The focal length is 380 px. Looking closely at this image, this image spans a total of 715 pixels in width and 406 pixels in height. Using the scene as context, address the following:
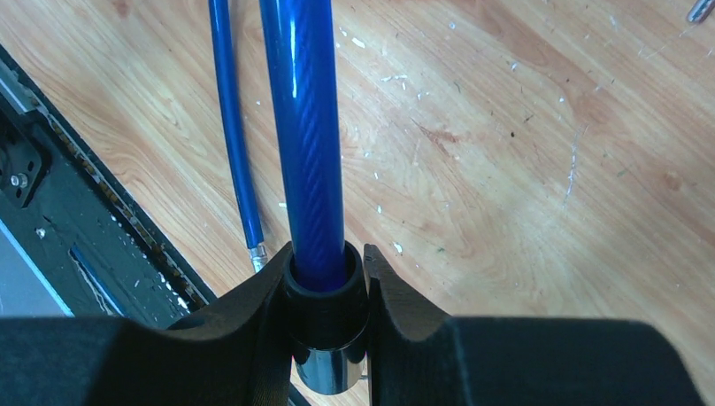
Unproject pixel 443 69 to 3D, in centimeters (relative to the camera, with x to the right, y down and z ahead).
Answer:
(4.8, -7.4, 21.2)

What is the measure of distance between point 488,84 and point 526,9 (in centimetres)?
4.0

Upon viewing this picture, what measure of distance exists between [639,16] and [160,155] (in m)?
0.31

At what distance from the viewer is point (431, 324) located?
0.07 meters

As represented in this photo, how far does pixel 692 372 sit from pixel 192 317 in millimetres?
242

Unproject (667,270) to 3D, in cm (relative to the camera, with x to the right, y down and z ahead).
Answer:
(15.4, 3.4, 19.1)

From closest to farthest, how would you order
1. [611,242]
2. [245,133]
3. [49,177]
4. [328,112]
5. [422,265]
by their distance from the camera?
[328,112], [611,242], [422,265], [245,133], [49,177]

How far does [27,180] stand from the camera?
0.34 metres

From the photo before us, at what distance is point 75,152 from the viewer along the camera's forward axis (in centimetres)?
34.0

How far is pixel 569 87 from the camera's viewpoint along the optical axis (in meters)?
0.19

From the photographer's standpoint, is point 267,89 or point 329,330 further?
point 267,89

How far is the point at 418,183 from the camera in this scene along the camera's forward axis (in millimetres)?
227

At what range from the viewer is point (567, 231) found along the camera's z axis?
204 mm

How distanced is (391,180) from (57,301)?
1.183 feet

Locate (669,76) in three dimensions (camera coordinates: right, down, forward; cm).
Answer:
(14.5, -5.9, 17.9)

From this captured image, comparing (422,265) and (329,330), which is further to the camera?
(422,265)

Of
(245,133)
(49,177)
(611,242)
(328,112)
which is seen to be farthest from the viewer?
(49,177)

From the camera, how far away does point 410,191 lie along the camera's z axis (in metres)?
0.23

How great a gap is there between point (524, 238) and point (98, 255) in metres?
0.35

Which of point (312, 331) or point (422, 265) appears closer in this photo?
point (312, 331)

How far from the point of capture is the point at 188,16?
0.27 m

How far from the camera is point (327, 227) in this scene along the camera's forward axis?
0.09 meters
